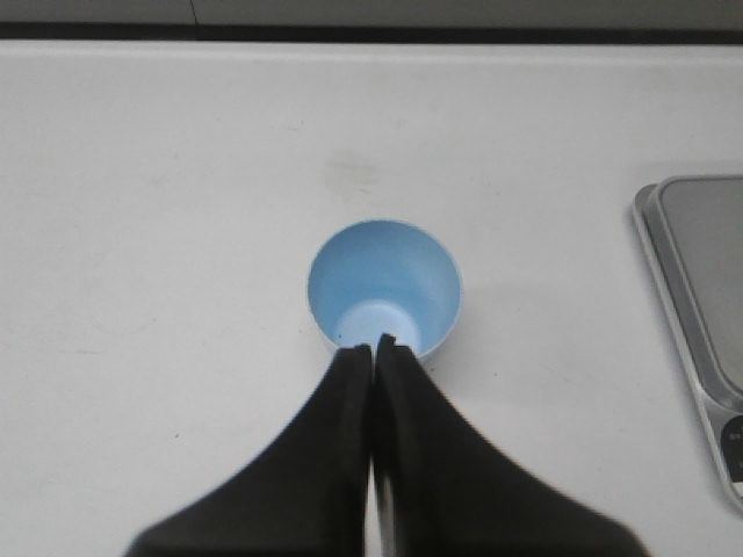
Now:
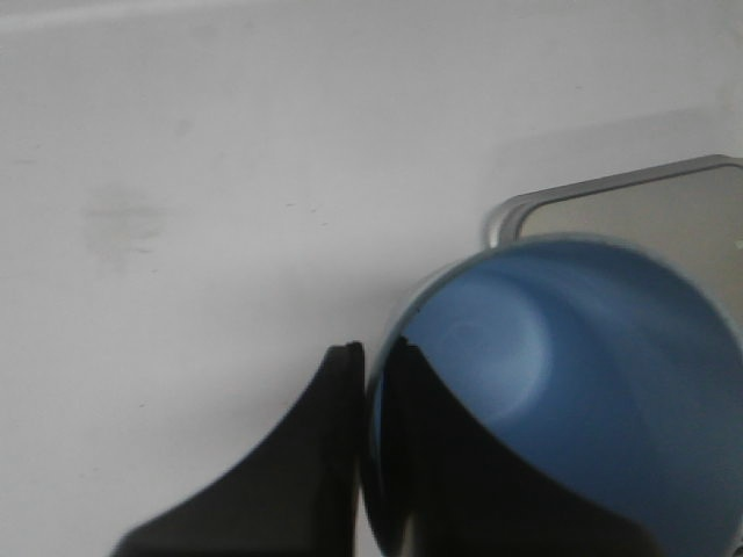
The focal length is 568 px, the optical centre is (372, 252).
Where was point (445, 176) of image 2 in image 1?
[592, 175]
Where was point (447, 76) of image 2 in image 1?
[594, 114]
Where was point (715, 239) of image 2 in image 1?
out of view
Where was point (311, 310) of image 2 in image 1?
[484, 248]
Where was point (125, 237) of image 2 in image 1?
[353, 181]
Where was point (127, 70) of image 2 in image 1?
[369, 86]
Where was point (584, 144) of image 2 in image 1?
[704, 168]
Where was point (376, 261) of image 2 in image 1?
[537, 223]
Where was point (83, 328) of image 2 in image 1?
[314, 233]
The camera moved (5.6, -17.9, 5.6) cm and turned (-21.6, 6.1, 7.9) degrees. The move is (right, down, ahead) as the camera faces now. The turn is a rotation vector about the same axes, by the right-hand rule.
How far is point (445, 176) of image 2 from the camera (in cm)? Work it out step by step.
Match in image 1: (592, 175)
Lens distortion: small
With the camera's turn undone = (592, 175) rotated by (21.6, -6.1, -7.9) degrees = (521, -89)
Disparity in y = -89 - 176 = -265 px
Pixels from centre = -89 - 252 = -341 px
Depth = (focal length * move down - pixels from centre * move ahead) / disparity = (568 * (-17.9) - (-341) * 5.6) / (-265) = (-10167.2 - (-1909.6)) / (-265) = -8257.6 / (-265) = 31.2 cm
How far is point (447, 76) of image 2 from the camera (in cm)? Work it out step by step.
Match in image 1: (594, 114)
Lens distortion: small
With the camera's turn undone = (594, 114) rotated by (21.6, -6.1, -7.9) degrees = (522, -171)
Disparity in y = -171 - 76 = -247 px
Pixels from centre = -171 - 252 = -423 px
Depth = (focal length * move down - pixels from centre * move ahead) / disparity = (568 * (-17.9) - (-423) * 5.6) / (-247) = (-10167.2 - (-2368.8)) / (-247) = -7798.4 / (-247) = 31.6 cm
